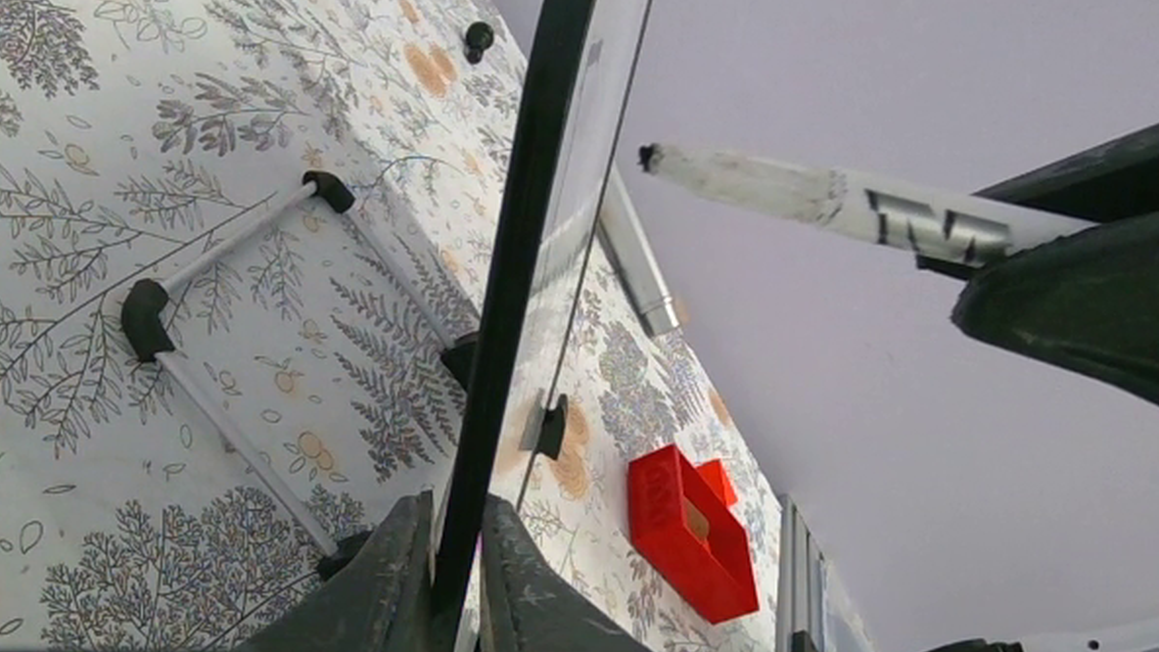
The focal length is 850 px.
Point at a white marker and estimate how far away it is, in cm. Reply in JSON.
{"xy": [958, 228], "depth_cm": 12.7}
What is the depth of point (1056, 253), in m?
0.12
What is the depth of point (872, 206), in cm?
12.6
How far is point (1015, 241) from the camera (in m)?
0.13
